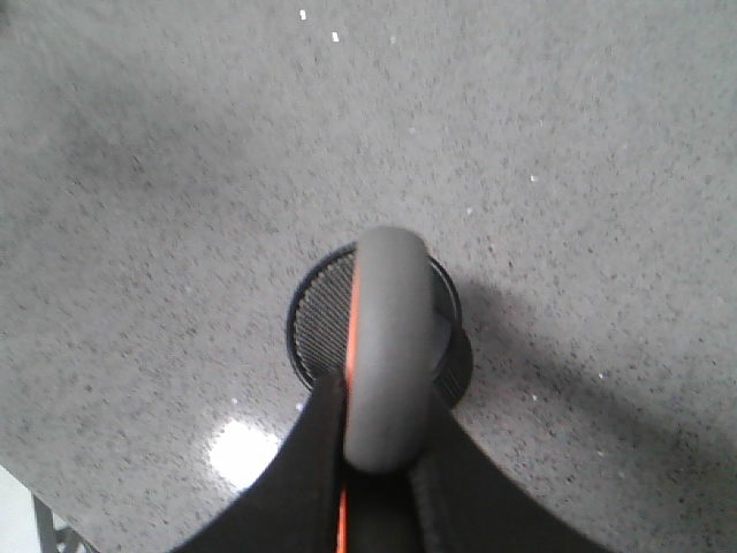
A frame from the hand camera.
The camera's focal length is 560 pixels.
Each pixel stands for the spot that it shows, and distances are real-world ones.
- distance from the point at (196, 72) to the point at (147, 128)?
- around 68 mm
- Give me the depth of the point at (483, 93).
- around 431 mm
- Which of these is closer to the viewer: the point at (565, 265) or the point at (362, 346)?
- the point at (362, 346)
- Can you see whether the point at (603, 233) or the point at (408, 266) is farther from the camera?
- the point at (603, 233)
